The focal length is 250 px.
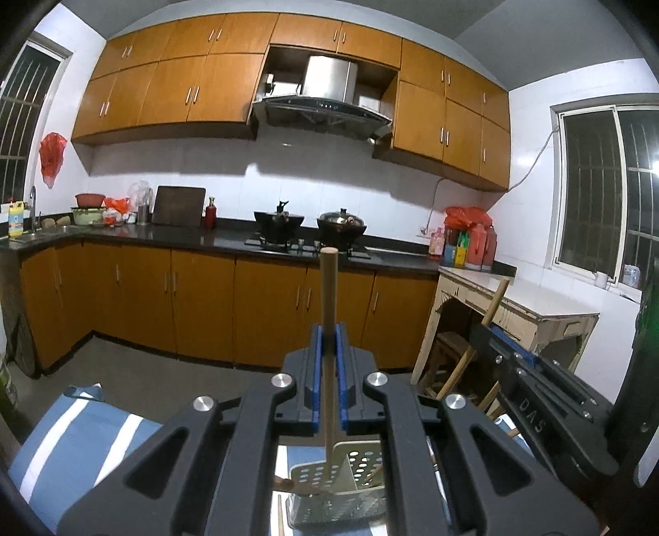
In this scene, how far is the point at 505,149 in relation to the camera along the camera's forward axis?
156.0 centimetres

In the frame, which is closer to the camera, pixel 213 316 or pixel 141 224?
pixel 213 316

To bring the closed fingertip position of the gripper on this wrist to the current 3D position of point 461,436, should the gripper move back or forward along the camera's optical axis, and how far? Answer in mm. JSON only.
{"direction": "back", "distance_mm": 80}

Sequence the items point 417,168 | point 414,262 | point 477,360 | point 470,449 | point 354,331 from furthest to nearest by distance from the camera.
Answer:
point 417,168 → point 414,262 → point 354,331 → point 477,360 → point 470,449

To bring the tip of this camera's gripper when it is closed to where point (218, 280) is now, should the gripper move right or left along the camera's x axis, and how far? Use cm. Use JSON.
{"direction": "left", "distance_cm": 58.6}

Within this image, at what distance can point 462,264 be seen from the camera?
71.54 inches

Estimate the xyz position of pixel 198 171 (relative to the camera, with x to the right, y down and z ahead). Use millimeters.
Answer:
(-972, -728, 1607)

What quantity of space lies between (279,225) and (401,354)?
1.128m

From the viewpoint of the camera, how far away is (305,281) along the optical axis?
52.58 inches

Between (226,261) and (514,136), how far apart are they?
7.876 ft

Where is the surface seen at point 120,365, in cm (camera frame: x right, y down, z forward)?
(-127.7, 58.8, 107.2)

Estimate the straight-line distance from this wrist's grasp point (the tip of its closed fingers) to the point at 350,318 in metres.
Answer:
1.326

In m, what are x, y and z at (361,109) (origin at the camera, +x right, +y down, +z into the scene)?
(0.192, -0.936, 1.270)

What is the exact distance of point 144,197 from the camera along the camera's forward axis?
150.2cm

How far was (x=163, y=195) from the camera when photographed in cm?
155.3

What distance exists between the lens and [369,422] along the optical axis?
6.5 centimetres

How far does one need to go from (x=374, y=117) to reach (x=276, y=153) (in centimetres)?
75.7

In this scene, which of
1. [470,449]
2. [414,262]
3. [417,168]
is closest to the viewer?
[470,449]

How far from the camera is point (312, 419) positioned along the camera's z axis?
64 mm

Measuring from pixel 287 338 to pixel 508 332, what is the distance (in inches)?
44.83

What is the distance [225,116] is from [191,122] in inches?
9.01

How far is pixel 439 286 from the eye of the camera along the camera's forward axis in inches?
54.58

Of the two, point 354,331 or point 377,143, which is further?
point 377,143

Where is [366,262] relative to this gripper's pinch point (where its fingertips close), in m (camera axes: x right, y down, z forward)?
(0.207, -0.071, 1.253)

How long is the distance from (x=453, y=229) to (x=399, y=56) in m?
1.436

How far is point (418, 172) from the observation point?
6.134ft

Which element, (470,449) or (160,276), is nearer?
(470,449)
